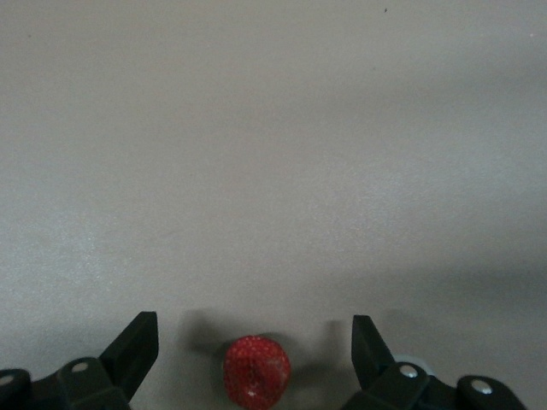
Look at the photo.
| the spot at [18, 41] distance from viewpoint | 19.3 centimetres |
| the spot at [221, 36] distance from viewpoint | 19.6 centimetres |
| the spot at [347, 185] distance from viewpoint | 17.8 centimetres |
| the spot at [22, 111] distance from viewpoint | 18.4 centimetres |
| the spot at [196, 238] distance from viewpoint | 17.1 centimetres |
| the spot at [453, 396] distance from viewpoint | 9.9 centimetres |
